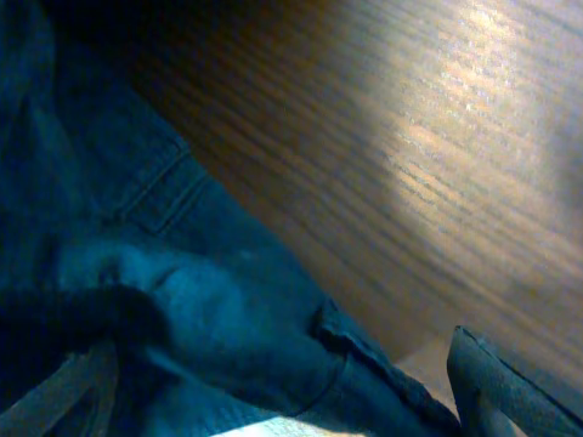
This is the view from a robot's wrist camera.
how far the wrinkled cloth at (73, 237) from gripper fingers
Approximately 11.2 centimetres.
